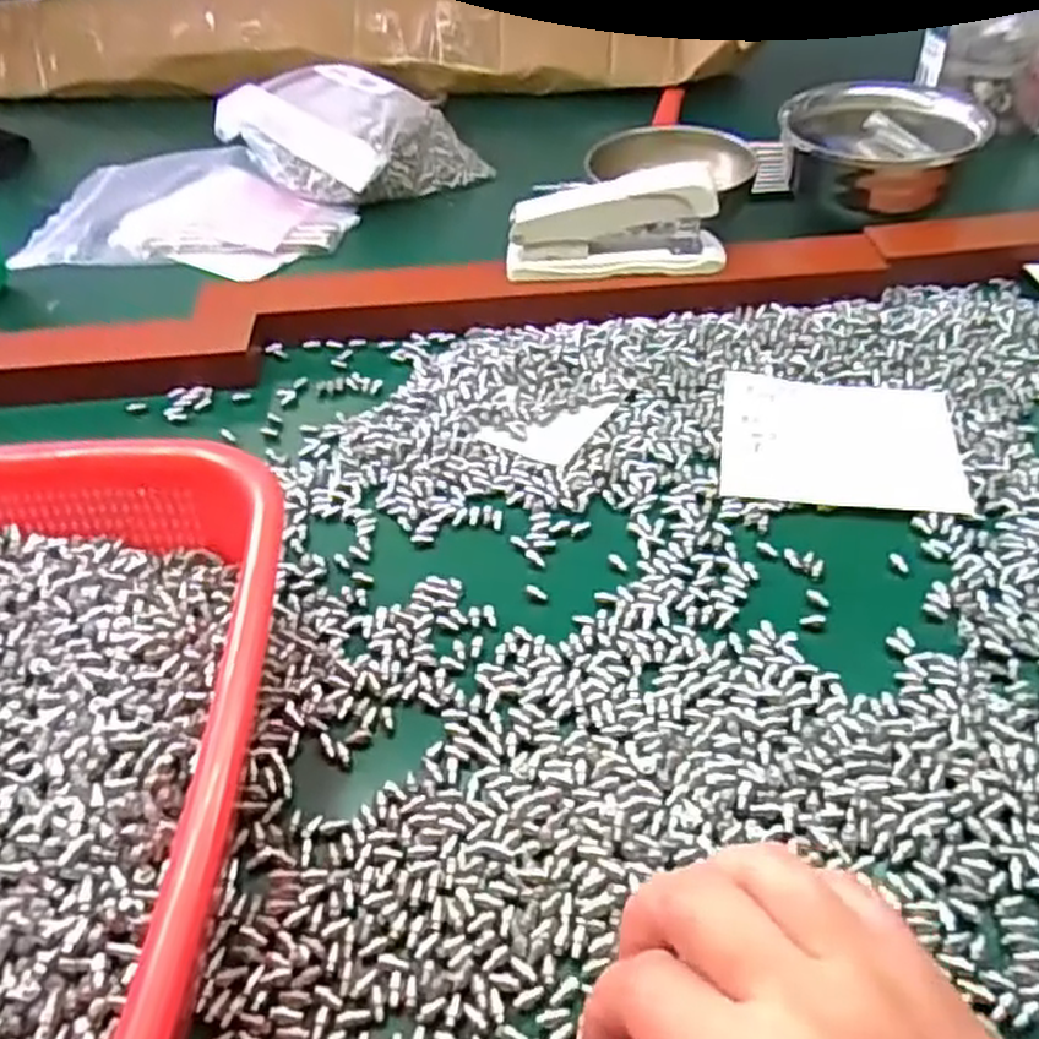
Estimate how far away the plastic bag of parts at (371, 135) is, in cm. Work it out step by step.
Edges: (215, 135), (457, 135)
Physical span ~ 18.2 cm
Apparent span = 457 - 215 = 242 px
Focal length ~ 930 px
Depth = focal length * physical span / apparent span = 930 * 18.2 / 242 = 69.9 cm
